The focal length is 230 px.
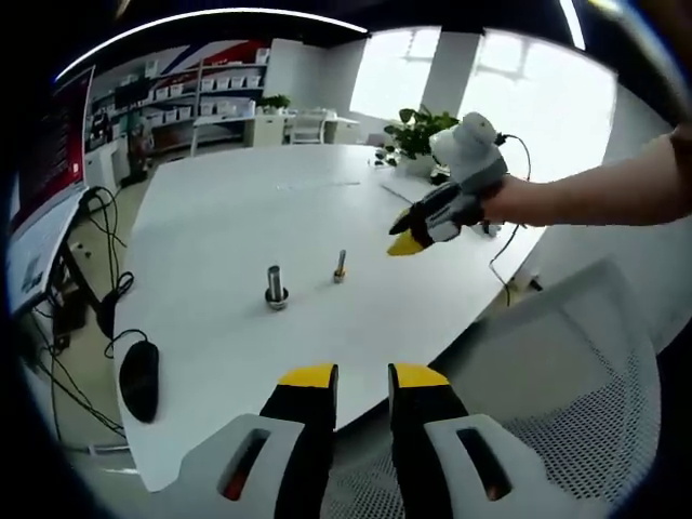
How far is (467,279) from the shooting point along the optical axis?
47.5cm

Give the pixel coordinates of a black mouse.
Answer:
[138, 378]

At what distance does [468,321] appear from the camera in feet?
1.23

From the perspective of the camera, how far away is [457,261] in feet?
1.72

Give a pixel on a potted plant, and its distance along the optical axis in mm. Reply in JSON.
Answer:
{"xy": [416, 135], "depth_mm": 957}

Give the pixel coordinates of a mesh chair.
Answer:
[584, 368]

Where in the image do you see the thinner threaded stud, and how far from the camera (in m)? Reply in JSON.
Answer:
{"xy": [340, 266], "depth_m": 0.377}

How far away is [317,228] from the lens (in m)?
0.50

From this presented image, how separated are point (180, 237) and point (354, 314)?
1.337 feet

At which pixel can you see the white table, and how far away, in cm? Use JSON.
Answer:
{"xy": [238, 205], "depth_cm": 51.9}

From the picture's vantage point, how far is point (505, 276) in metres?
0.52

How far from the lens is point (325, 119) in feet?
9.95

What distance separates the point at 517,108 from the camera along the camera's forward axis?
5.422ft

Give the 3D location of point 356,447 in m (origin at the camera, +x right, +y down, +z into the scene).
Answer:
(-0.004, 0.207, 0.194)

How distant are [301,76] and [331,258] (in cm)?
617.9

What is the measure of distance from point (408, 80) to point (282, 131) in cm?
221.9

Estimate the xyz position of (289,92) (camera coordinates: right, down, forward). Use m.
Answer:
(-1.776, -4.270, 4.393)

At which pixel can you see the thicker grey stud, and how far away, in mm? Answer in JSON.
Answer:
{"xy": [276, 287], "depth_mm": 297}

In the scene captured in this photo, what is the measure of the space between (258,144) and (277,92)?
297.8cm

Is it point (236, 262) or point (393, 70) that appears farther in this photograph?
point (393, 70)

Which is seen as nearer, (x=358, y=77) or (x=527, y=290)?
(x=527, y=290)

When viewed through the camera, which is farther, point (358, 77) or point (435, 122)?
point (358, 77)

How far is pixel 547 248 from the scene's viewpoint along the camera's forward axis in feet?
5.80
